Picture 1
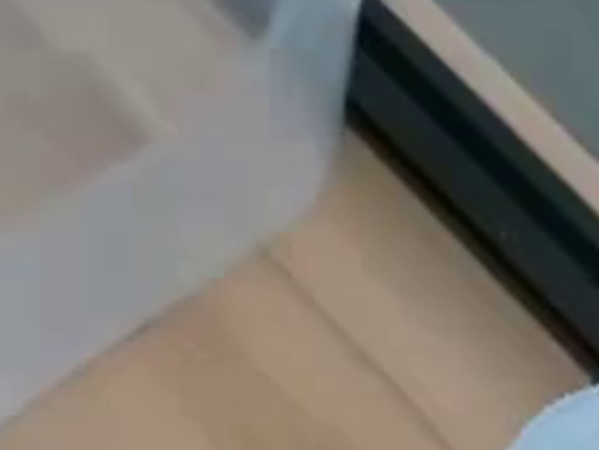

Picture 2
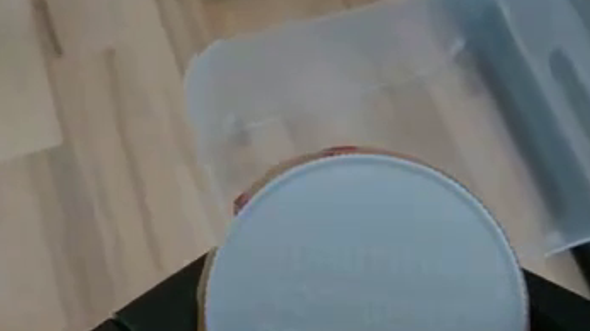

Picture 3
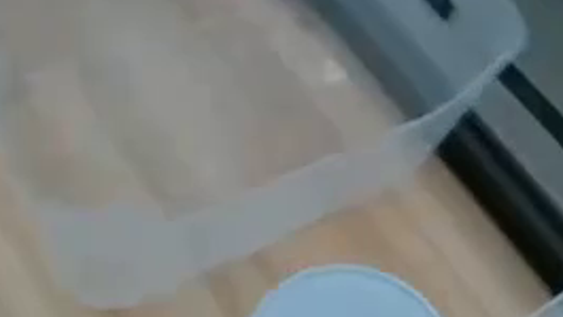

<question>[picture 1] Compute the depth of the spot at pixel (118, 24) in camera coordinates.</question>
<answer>0.246 m</answer>
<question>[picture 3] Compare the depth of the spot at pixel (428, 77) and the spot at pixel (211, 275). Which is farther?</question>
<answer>The spot at pixel (428, 77)</answer>
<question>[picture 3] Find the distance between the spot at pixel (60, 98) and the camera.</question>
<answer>0.310 m</answer>
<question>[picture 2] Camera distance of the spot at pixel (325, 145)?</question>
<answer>0.319 m</answer>
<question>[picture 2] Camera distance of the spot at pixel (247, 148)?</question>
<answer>0.313 m</answer>
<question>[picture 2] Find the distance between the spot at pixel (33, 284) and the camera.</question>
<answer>0.277 m</answer>
